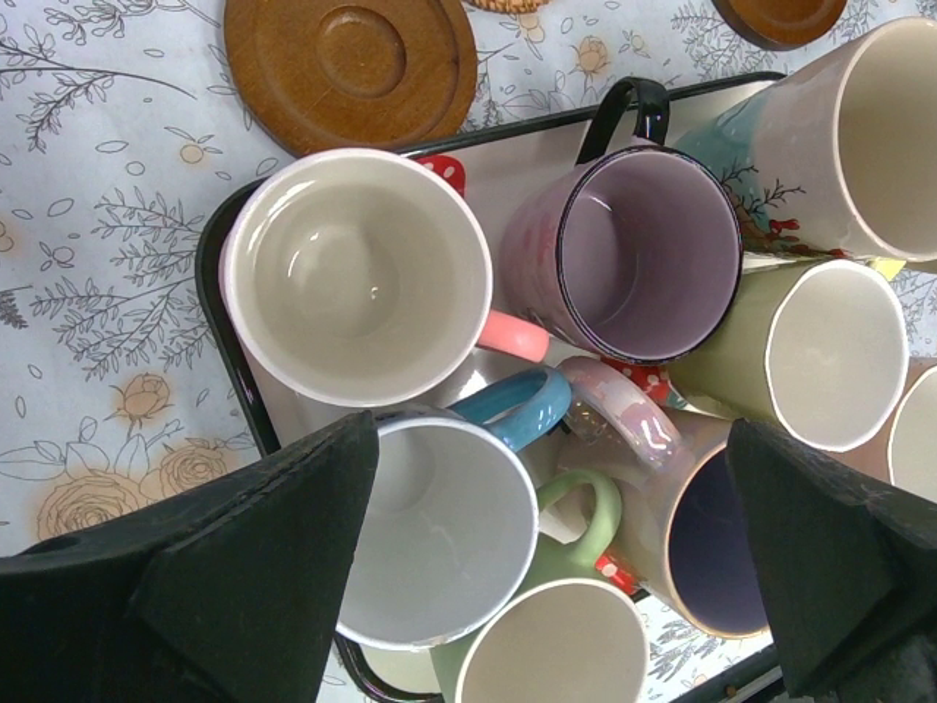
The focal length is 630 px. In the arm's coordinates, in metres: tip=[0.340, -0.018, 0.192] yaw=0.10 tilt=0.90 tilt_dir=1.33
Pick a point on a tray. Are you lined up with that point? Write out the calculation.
Tray: pixel (498, 161)
Where the gripper would land if it went straight down: (420, 381)
Error right in the image ≈ 0.037 m
Error up in the image ≈ 0.110 m
Image right, in the arm's axes = (cos(yaw), sin(yaw)) = (cos(0.10), sin(0.10)) = (0.995, 0.100)
Image up, in the arm's axes = (-sin(yaw), cos(yaw)) = (-0.100, 0.995)
Move = error right × image right + error up × image up = 0.037 × (0.995, 0.100) + 0.110 × (-0.100, 0.995) = (0.026, 0.113) m
Target = tip + move = (0.340, -0.018) + (0.026, 0.113) = (0.366, 0.095) m
Distance to move = √(0.026² + 0.113²) = 0.116 m
Lined up (within 0.02 m)? 0.116 ≥ 0.02, so no
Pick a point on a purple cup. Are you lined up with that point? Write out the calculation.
Purple cup: pixel (622, 242)
Where the gripper would land if it went straight down: (420, 381)
Error right in the image ≈ 0.106 m
Error up in the image ≈ 0.074 m
Image right, in the arm's axes = (cos(yaw), sin(yaw)) = (cos(0.10), sin(0.10)) = (0.995, 0.100)
Image up, in the arm's axes = (-sin(yaw), cos(yaw)) = (-0.100, 0.995)
Move = error right × image right + error up × image up = 0.106 × (0.995, 0.100) + 0.074 × (-0.100, 0.995) = (0.098, 0.084) m
Target = tip + move = (0.340, -0.018) + (0.098, 0.084) = (0.438, 0.066) m
Distance to move = √(0.098² + 0.084²) = 0.129 m
Lined up (within 0.02 m)? 0.129 ≥ 0.02, so no
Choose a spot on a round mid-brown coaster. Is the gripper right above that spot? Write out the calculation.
Round mid-brown coaster: pixel (334, 91)
Where the gripper would land if it went straight down: (420, 381)
Error right in the image ≈ -0.040 m
Error up in the image ≈ 0.134 m
Image right, in the arm's axes = (cos(yaw), sin(yaw)) = (cos(0.10), sin(0.10)) = (0.995, 0.100)
Image up, in the arm's axes = (-sin(yaw), cos(yaw)) = (-0.100, 0.995)
Move = error right × image right + error up × image up = -0.040 × (0.995, 0.100) + 0.134 × (-0.100, 0.995) = (-0.053, 0.129) m
Target = tip + move = (0.340, -0.018) + (-0.053, 0.129) = (0.287, 0.111) m
Distance to move = √((-0.053)² + 0.129²) = 0.139 m
Lined up (within 0.02 m)? 0.139 ≥ 0.02, so no
